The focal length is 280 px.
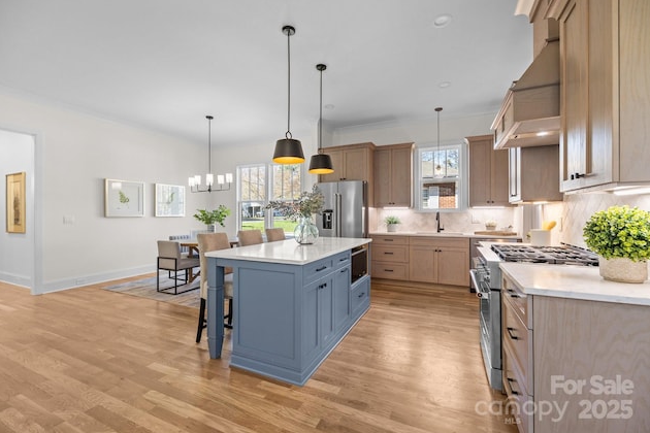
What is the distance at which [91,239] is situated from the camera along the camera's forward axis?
4981 mm

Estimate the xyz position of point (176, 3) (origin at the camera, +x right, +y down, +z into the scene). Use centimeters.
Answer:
(-125, -180, 240)

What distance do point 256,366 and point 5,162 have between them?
6.43 m

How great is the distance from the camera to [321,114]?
4798 mm

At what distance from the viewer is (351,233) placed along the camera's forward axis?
15.9 feet

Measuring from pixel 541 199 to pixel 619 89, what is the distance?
5.05ft

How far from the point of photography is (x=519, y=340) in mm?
1442

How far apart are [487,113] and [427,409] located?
4726 mm

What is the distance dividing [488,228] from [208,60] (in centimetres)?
467

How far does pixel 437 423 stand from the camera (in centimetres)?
166

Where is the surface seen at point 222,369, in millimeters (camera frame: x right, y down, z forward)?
(-812, 1213, 2241)

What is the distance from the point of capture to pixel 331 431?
160 centimetres

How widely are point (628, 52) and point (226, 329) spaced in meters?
3.49

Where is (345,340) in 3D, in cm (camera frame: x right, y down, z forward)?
(20, 121, 274)

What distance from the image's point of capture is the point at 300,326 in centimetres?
201

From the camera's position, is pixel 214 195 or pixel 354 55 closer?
pixel 354 55

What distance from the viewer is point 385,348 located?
2.58m

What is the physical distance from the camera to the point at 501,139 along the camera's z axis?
7.61ft

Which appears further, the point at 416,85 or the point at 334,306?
the point at 416,85

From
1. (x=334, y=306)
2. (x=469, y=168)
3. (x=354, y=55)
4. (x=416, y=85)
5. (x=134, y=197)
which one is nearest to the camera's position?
(x=334, y=306)

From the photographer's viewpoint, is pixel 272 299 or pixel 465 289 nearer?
pixel 272 299

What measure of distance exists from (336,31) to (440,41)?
109cm

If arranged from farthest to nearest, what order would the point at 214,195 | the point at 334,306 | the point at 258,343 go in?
the point at 214,195
the point at 334,306
the point at 258,343
